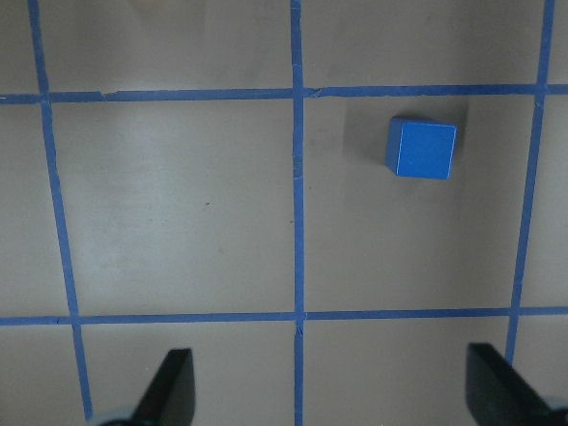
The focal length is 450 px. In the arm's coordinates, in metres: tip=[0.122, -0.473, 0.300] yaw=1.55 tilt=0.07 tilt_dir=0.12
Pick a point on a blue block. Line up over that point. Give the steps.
Blue block: at (421, 145)
Going straight down, the gripper lands at: (303, 198)
Error right in the image ≈ 0.105 m
Error up in the image ≈ 0.055 m
Image right, in the arm's axes = (cos(yaw), sin(yaw)) = (cos(1.55), sin(1.55)) = (0.021, 1.000)
Image up, in the arm's axes = (-sin(yaw), cos(yaw)) = (-1.000, 0.021)
Move = error right × image right + error up × image up = 0.105 × (0.021, 1.000) + 0.055 × (-1.000, 0.021) = (-0.053, 0.106) m
Target = tip + move = (0.122, -0.473) + (-0.053, 0.106) = (0.069, -0.367) m
Length of the move = √((-0.053)² + 0.106²) = 0.119 m
Lined up before moving (within 0.02 m)? 0.119 ≥ 0.02, so no
